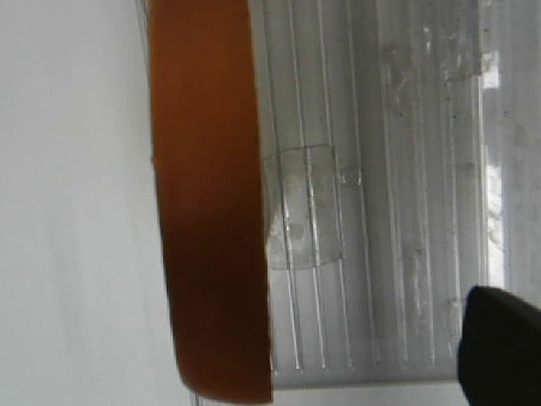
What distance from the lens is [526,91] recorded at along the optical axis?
9.33 inches

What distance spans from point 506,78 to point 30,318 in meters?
0.225

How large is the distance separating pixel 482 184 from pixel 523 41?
0.056 m

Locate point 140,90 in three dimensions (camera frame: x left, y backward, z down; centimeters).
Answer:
(5.4, -24.1, -4.7)

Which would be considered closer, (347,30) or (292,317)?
(347,30)

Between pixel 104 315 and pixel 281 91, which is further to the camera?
pixel 104 315

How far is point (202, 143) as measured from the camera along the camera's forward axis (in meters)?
0.098

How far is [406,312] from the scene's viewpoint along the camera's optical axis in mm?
259

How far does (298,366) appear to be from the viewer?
0.875 ft

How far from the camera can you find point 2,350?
10.61 inches

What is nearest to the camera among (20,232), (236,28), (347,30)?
(236,28)

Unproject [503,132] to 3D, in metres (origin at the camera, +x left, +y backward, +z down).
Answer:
(-0.090, -0.239, -0.028)

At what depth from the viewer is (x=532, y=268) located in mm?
251

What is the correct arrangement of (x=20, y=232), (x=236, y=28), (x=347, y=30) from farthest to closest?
(x=20, y=232), (x=347, y=30), (x=236, y=28)

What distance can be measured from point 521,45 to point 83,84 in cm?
17.4

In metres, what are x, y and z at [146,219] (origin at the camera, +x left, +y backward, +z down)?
(0.053, -0.253, 0.007)

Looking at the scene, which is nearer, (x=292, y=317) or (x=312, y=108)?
(x=312, y=108)

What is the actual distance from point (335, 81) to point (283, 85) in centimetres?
2.1

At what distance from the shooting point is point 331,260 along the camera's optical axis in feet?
0.838

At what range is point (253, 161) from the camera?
98 millimetres

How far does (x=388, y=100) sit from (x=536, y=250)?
84mm

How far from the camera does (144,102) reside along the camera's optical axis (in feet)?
0.794

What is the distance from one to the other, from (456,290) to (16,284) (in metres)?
0.191
